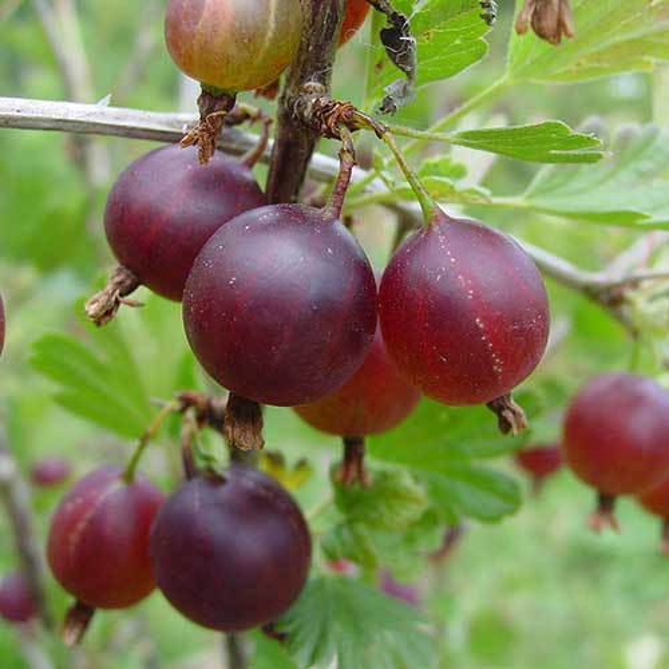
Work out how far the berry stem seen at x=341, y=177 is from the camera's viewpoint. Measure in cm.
11.7 cm
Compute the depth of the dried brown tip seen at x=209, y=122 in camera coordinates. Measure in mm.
119 mm
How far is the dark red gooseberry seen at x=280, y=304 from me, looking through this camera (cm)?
11.2 cm
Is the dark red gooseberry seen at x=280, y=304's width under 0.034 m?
yes
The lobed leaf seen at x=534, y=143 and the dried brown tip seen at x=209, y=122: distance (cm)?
3.0 cm
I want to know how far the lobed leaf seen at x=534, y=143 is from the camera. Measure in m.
0.123 m
